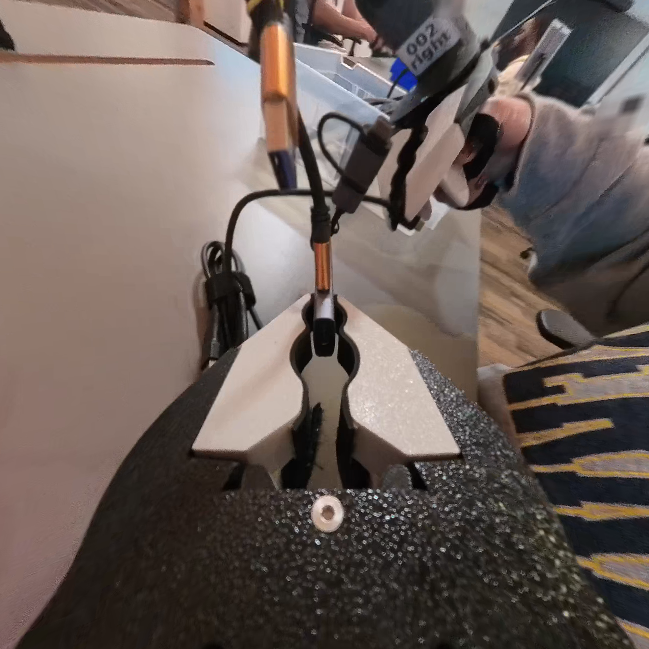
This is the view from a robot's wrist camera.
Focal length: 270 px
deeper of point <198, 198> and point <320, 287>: point <198, 198>
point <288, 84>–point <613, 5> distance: 582.0 centimetres
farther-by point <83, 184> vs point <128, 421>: 8.4 centimetres
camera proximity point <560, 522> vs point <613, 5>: point <560, 522>
